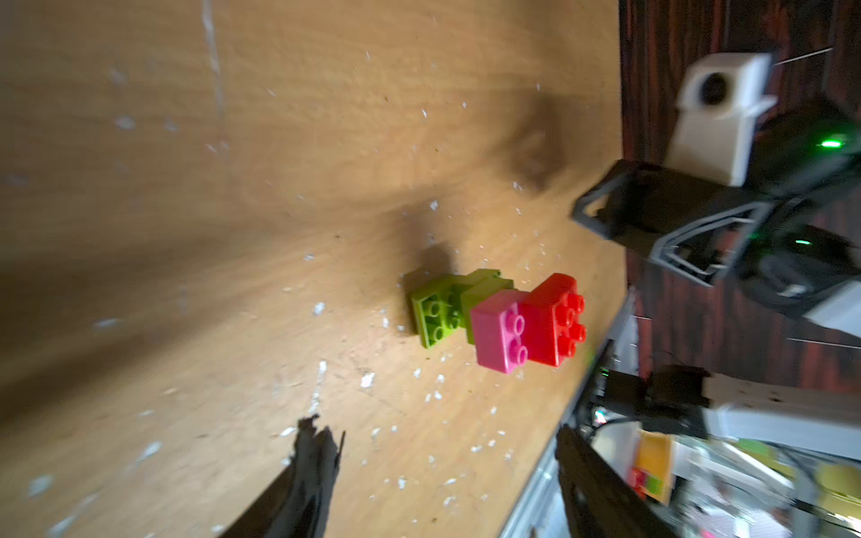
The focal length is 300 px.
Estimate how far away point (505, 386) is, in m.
0.304
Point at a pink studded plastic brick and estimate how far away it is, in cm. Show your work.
Position in the image: (497, 322)
Opposite edges: (473, 331), (523, 331)
Size in the image = 523 - 473 = 50 px
Real size ≈ 2.6 cm
Distance = focal length * real size / size in the image = 300 * 2.6 / 50 = 15.6 cm
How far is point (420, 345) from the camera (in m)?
0.216
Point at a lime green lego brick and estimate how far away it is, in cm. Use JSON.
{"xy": [489, 286], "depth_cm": 19.3}
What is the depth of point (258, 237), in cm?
13.6
